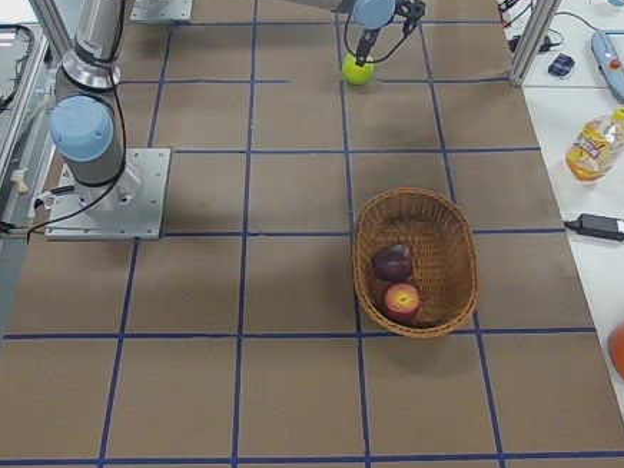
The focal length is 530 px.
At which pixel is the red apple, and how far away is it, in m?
(402, 301), 1.009 m
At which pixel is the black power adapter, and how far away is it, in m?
(606, 228), 1.256 m
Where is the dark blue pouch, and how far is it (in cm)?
(563, 65), 152.1 cm
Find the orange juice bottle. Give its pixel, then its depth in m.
(601, 140), 1.259 m
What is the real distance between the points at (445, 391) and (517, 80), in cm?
87.4
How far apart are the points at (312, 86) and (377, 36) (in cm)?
27.3
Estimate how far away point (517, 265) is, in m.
1.137
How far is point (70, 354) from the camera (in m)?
1.044
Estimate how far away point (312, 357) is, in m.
1.039
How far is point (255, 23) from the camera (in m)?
1.539
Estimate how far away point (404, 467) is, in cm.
93.6
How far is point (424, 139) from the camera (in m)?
1.315
